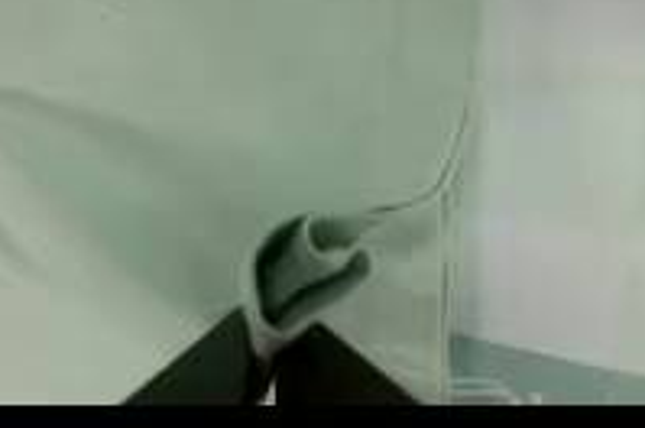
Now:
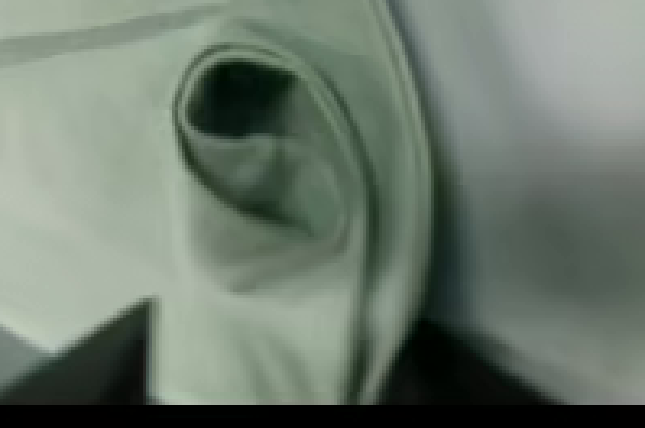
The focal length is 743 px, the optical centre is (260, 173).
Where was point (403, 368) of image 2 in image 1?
on the gripper
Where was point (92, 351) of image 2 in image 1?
on the gripper
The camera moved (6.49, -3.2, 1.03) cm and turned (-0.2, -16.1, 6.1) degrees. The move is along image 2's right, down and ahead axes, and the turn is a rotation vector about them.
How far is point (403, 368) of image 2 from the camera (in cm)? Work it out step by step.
Match in image 1: it moves with the camera, so can't triangulate
Estimated depth ~ 16.7 cm
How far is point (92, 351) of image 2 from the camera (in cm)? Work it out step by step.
Match in image 1: it moves with the camera, so can't triangulate
Estimated depth ~ 15.5 cm
